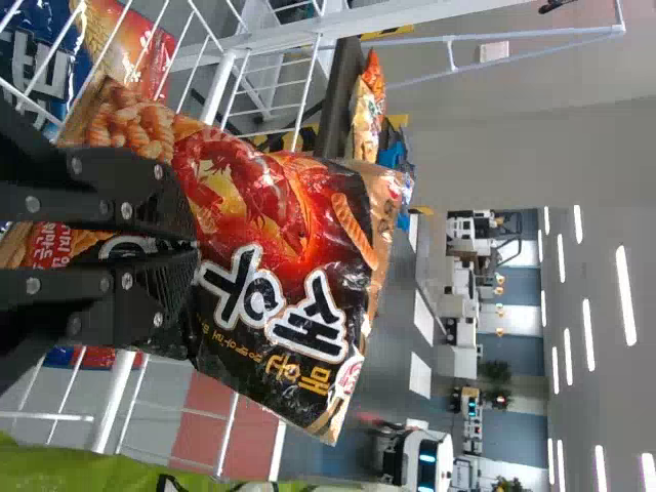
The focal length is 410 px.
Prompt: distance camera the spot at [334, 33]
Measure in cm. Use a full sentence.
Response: The scene depth at the spot at [334, 33] is 35 cm.

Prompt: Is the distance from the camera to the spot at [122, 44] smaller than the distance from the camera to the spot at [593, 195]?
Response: Yes.

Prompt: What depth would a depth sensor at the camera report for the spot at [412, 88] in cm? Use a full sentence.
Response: From where the picture was taken, the spot at [412, 88] is about 178 cm away.

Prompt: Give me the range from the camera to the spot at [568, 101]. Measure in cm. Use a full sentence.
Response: Looking through the camera, the spot at [568, 101] is about 153 cm away.

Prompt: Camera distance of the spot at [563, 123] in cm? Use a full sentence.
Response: The picture puts the spot at [563, 123] at a depth of 160 cm.

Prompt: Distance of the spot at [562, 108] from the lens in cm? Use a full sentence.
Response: The camera sees the spot at [562, 108] at a depth of 154 cm.

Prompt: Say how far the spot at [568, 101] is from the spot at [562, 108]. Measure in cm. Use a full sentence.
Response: The actual distance between the spot at [568, 101] and the spot at [562, 108] is close to 3 cm.

